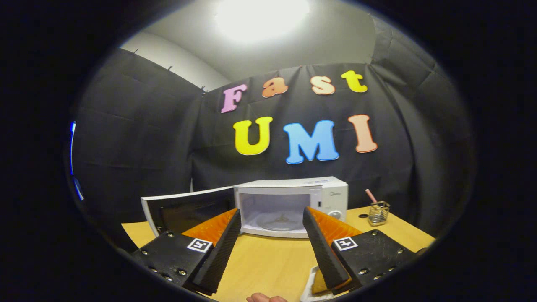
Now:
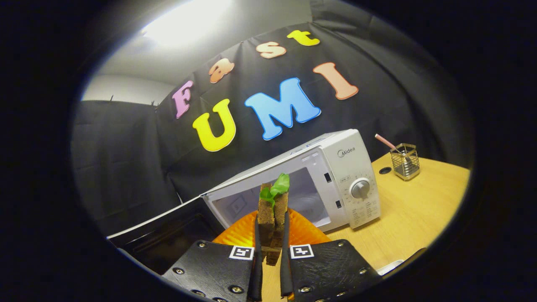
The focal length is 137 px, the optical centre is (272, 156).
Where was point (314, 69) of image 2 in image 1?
[350, 118]
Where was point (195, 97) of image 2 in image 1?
[244, 101]
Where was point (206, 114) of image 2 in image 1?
[249, 121]
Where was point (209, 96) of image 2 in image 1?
[256, 107]
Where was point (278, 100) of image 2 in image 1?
[310, 135]
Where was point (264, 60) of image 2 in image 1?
[313, 94]
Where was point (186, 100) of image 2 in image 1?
[235, 101]
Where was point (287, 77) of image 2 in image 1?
[325, 118]
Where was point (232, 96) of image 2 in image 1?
[275, 116]
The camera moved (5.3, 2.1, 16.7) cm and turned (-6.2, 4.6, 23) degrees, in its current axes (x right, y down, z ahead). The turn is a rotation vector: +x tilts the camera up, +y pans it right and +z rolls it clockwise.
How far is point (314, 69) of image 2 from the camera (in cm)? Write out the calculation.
In image 1: (350, 118)
Lens distortion: too large to triangulate
Depth ≈ 59.3 cm
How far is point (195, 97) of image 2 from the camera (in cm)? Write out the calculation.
In image 1: (244, 101)
Lens distortion: too large to triangulate
Depth ≈ 81.2 cm
